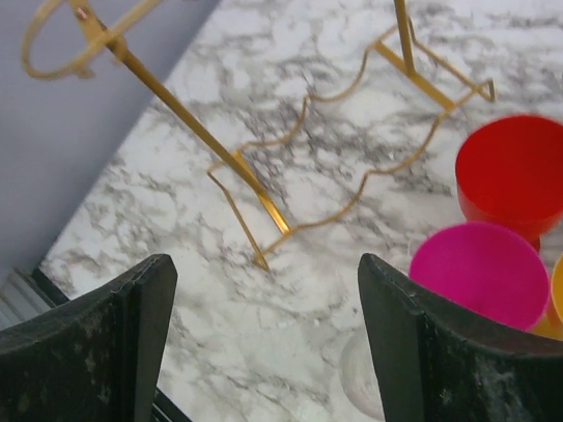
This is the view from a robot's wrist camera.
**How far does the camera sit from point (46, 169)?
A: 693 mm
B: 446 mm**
A

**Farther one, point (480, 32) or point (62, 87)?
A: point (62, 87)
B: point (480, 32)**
A

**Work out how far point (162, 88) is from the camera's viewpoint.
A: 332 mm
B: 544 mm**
A

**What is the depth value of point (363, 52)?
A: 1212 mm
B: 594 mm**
B

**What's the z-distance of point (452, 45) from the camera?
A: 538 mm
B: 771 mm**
A

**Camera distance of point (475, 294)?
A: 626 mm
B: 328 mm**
B

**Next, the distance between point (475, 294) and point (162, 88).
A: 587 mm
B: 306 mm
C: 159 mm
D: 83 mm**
B

